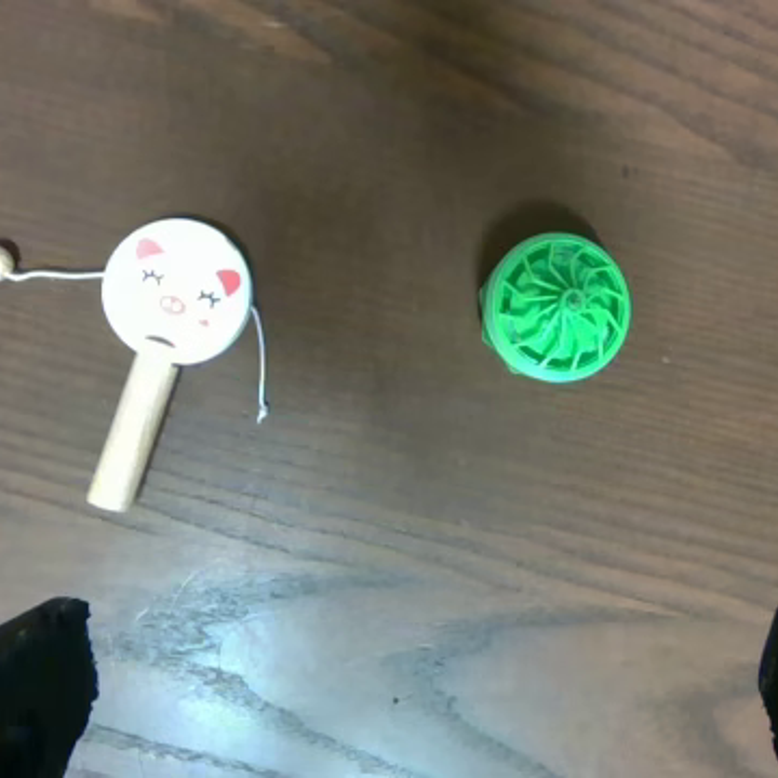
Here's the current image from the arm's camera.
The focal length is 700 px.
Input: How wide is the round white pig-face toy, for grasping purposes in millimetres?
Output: 50 mm wide.
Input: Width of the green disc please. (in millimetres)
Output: The green disc: about 51 mm.
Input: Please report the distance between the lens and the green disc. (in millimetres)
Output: Somewhere near 239 mm.
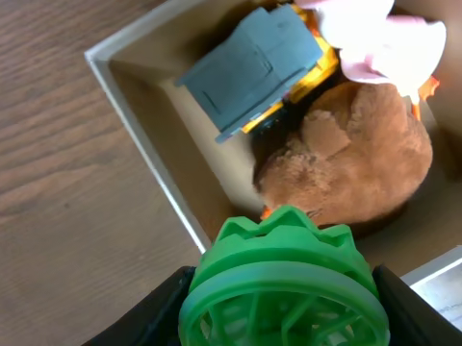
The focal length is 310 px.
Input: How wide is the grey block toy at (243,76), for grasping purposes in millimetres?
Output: 44 mm wide.
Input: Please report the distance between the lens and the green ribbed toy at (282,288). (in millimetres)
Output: Somewhere near 65 mm.
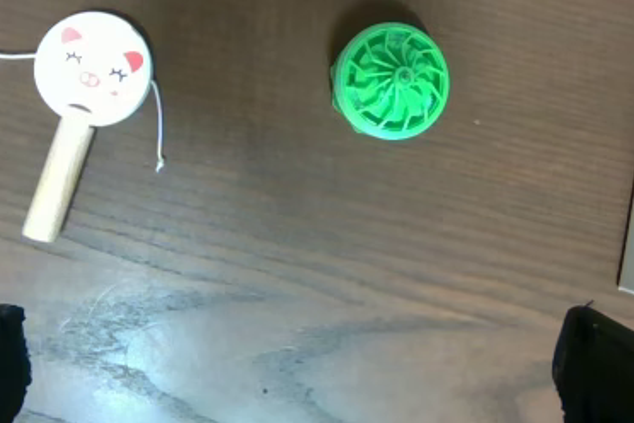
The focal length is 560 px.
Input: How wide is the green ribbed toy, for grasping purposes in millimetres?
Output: 50 mm wide.
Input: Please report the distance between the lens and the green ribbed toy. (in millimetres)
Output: Somewhere near 240 mm.
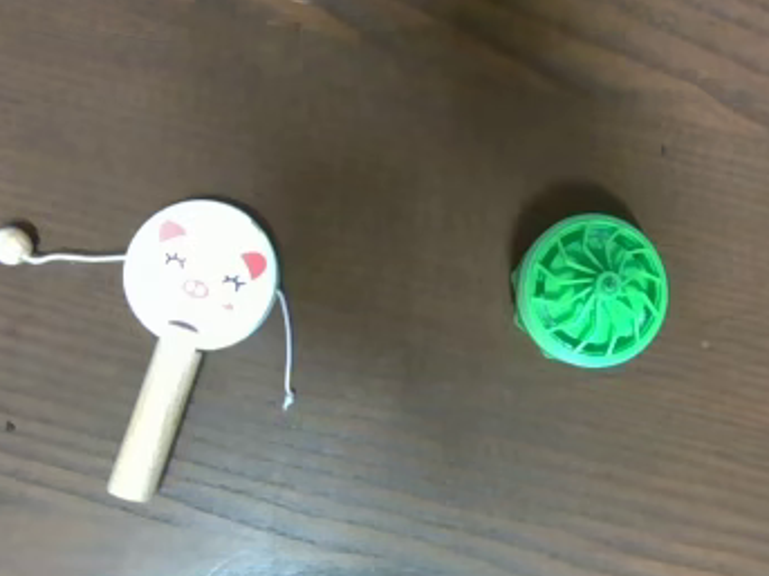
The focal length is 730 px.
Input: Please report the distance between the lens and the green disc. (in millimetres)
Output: Somewhere near 241 mm.
